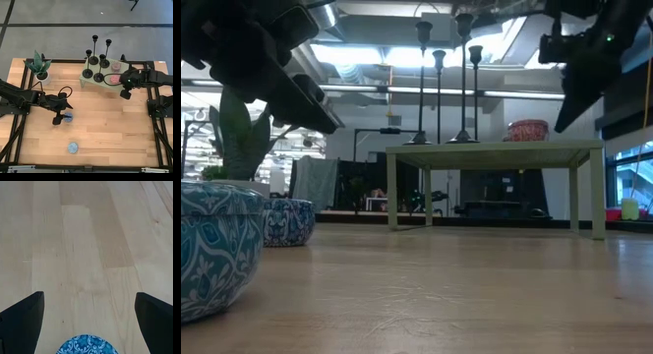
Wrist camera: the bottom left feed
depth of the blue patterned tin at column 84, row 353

It's 16.8 cm away.

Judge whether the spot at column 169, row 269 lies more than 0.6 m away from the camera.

no

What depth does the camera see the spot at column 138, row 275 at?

The depth is 27.0 cm.

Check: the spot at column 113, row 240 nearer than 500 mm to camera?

yes

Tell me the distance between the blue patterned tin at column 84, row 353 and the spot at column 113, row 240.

18.2 cm

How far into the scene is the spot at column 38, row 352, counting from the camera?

About 19.9 cm.

